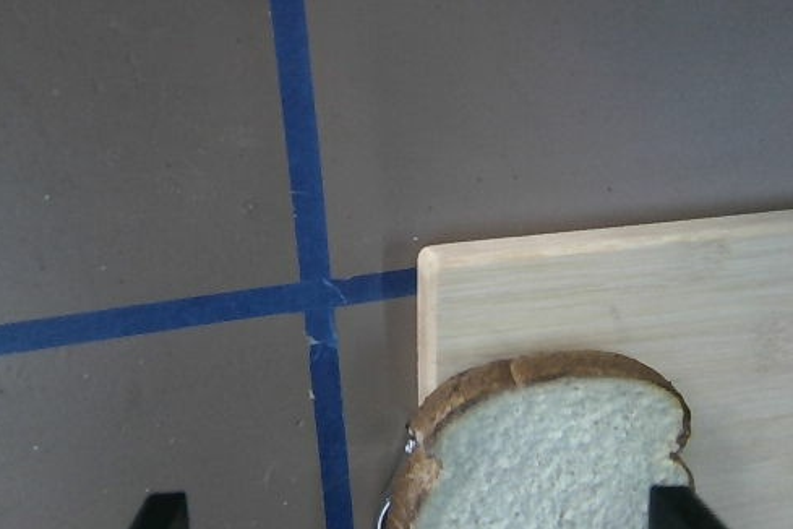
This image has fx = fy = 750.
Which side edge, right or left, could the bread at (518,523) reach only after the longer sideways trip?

left

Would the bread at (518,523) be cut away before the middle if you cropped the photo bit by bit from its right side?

yes

